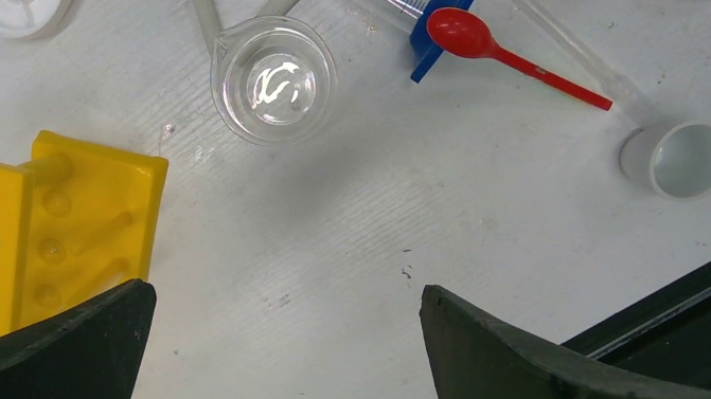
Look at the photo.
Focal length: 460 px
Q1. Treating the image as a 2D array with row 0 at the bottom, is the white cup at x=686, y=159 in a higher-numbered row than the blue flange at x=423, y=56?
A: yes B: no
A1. B: no

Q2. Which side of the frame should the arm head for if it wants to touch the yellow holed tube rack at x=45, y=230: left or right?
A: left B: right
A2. A: left

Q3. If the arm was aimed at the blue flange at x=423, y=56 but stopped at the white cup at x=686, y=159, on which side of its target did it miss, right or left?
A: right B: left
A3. A: right

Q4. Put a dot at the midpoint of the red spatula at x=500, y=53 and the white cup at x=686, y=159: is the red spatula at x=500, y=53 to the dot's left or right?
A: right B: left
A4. B: left

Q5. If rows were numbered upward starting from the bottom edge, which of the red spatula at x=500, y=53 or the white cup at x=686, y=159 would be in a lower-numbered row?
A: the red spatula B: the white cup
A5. B: the white cup

